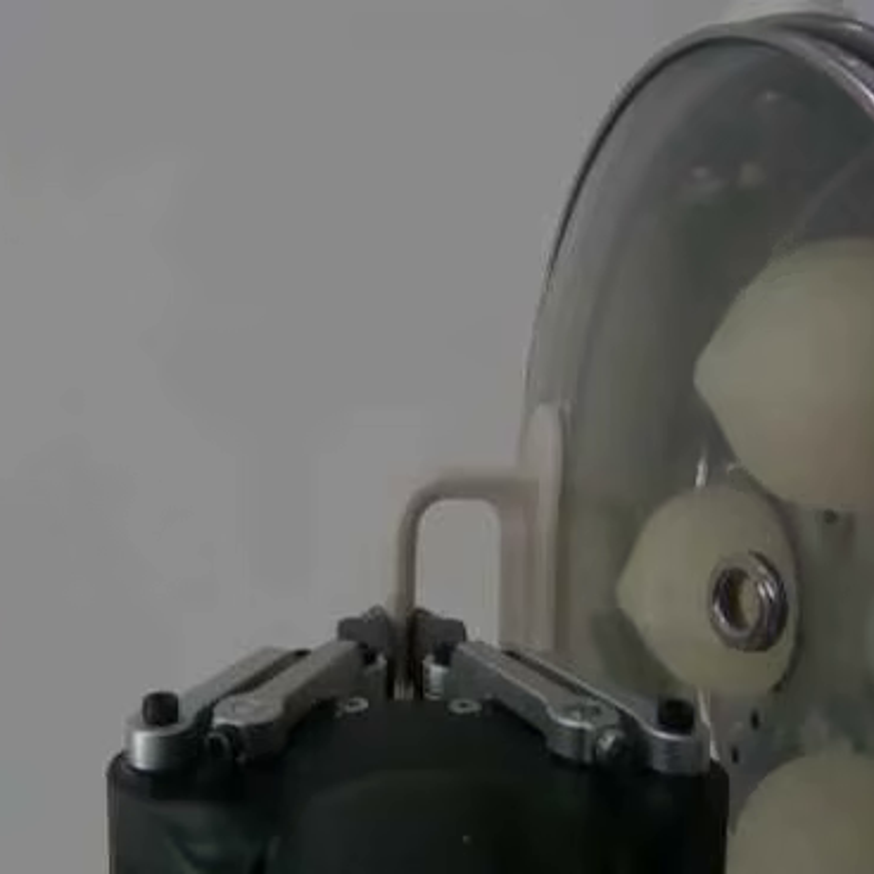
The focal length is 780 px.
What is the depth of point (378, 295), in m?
0.506
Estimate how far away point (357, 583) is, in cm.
49.3
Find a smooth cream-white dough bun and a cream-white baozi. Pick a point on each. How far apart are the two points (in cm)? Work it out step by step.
Smooth cream-white dough bun: at (832, 378), depth: about 22.6 cm
Cream-white baozi: at (716, 523), depth: about 27.7 cm
Gap across the image: about 4.9 cm
Depth gap = 27.7 - 22.6 = 5.1 cm
Straight-line distance = sqrt(gap across the image^2 + depth gap^2) = sqrt(4.9^2 + 5.1^2) = 7.1 cm
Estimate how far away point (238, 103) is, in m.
0.514
